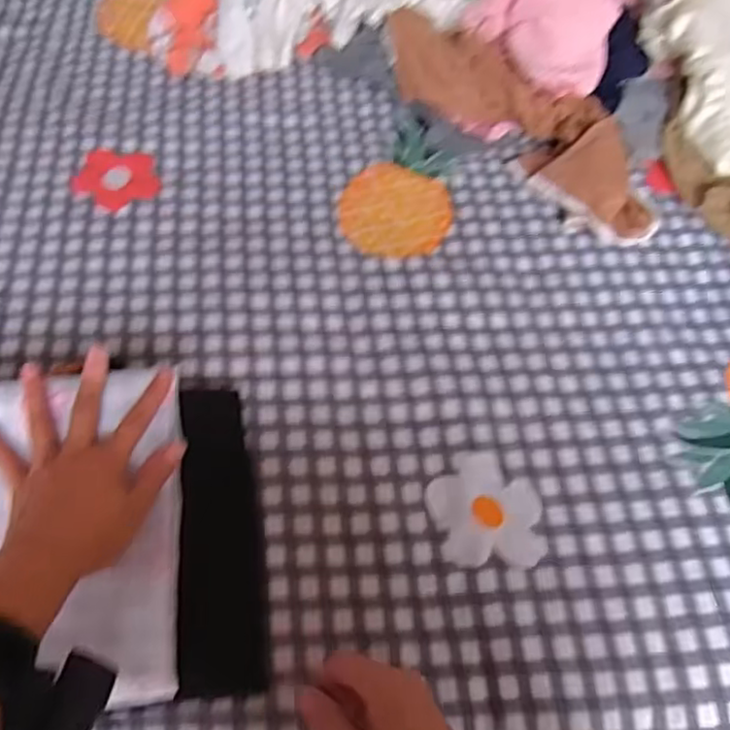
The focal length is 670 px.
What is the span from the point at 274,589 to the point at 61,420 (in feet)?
0.655

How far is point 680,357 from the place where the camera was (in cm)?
63.6

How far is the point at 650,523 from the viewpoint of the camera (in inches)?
21.57

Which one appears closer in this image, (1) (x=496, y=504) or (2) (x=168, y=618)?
(2) (x=168, y=618)

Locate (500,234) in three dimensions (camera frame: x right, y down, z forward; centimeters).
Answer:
(14.1, -13.8, 69.7)

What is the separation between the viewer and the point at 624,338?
25.32 inches

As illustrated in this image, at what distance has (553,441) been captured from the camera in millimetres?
577

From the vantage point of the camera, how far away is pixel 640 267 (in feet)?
2.275

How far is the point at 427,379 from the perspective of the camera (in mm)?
595

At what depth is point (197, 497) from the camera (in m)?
0.524

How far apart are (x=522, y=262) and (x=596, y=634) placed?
34.6 cm

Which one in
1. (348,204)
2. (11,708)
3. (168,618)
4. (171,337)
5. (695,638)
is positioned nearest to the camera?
(11,708)

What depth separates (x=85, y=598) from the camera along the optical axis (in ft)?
1.421

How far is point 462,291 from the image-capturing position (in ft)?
2.136

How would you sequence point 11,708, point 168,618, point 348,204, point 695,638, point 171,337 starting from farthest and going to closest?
point 348,204 → point 171,337 → point 695,638 → point 168,618 → point 11,708

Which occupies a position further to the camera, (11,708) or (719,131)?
(719,131)

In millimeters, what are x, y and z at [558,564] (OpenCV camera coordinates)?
(147, 151, 528)

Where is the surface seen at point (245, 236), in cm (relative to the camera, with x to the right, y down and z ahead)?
(-12.2, -13.1, 65.9)

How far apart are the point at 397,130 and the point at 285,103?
0.450ft

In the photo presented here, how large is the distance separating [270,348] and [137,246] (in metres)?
0.180

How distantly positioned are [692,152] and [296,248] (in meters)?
0.466

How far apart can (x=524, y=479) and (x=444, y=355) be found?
12.7 centimetres

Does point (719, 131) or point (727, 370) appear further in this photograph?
point (719, 131)
